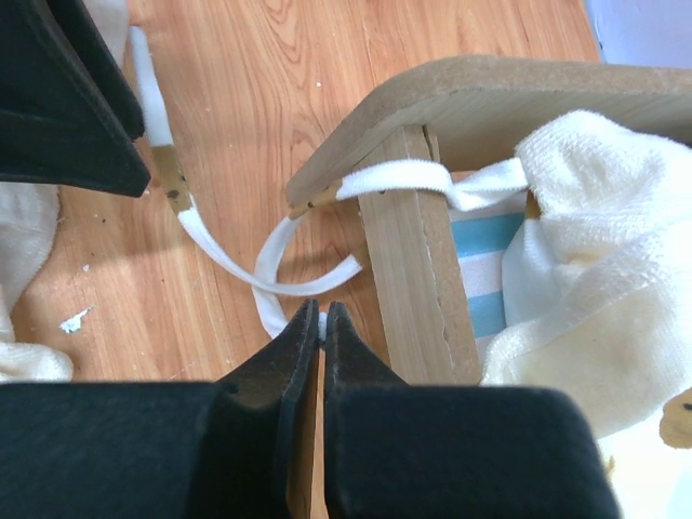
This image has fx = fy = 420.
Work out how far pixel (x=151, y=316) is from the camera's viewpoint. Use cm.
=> 22.6 centimetres.
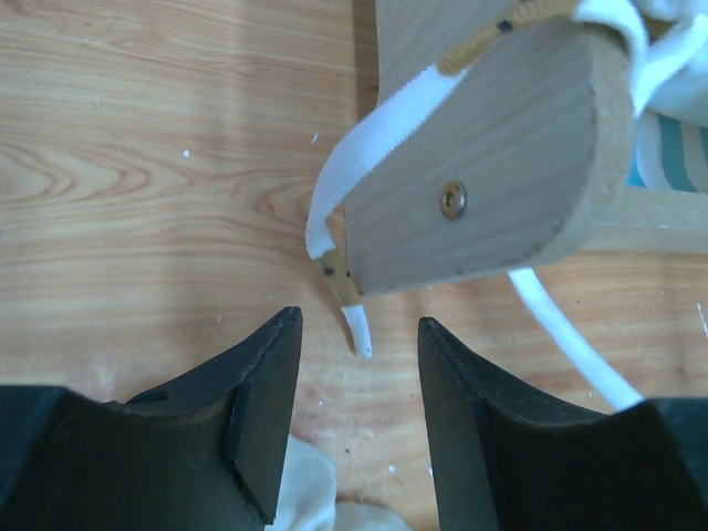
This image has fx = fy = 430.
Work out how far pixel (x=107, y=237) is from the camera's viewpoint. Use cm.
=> 18.4 centimetres.
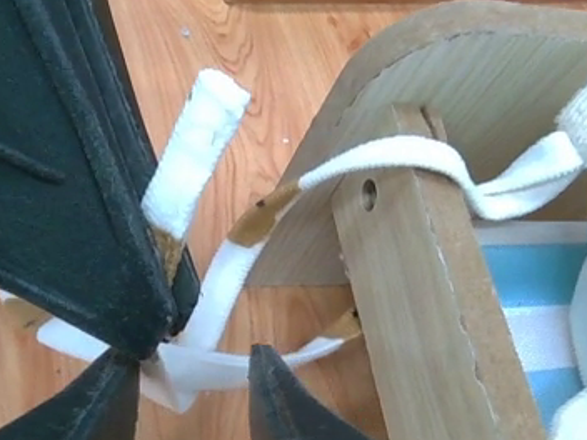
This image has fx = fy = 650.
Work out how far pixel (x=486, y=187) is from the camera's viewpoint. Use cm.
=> 19.4 centimetres.
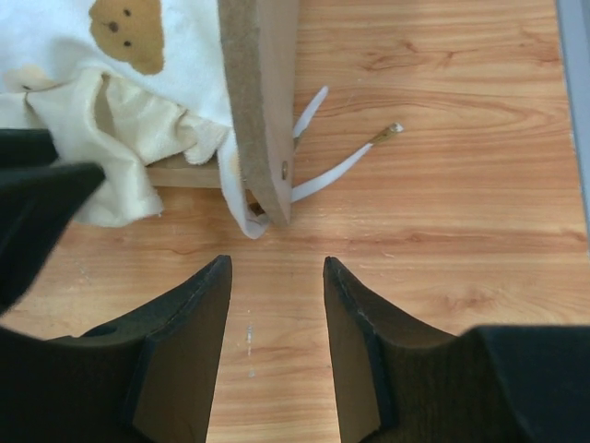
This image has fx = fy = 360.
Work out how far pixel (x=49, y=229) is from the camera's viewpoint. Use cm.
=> 17.4 centimetres.
